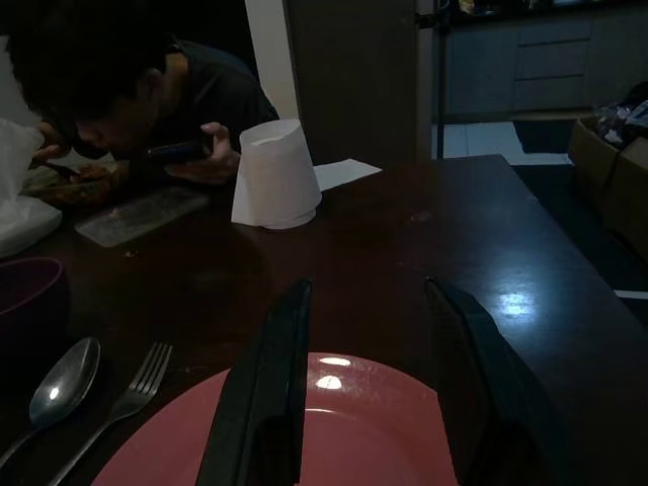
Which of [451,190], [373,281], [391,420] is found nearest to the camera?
[391,420]

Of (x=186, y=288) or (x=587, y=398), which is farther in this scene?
(x=186, y=288)

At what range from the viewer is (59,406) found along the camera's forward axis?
0.273m

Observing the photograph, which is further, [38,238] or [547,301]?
[38,238]

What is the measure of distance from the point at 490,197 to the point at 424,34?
0.990m

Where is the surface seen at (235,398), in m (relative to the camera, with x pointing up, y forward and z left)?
(-0.027, 0.068, 0.015)

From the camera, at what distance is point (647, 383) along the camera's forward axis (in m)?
0.244

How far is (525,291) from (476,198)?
0.621ft

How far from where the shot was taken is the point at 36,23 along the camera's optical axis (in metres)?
0.445

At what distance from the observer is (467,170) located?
57.7 centimetres

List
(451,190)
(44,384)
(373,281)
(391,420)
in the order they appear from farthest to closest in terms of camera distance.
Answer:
(451,190), (373,281), (44,384), (391,420)

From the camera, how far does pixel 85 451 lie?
249 millimetres

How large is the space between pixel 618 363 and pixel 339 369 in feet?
0.582

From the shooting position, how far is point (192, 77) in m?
0.701

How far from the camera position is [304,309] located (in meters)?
0.090

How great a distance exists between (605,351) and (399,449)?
158 mm

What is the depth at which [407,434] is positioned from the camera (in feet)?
0.724

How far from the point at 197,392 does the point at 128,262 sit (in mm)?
272

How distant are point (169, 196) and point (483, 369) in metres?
0.635

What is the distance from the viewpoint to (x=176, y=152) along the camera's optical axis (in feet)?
1.784

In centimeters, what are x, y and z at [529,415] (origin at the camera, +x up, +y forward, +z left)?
(-2.8, 6.4, -3.2)

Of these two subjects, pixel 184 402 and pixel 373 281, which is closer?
pixel 184 402

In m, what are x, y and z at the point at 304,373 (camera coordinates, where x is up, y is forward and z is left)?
(-0.029, 0.087, 0.005)
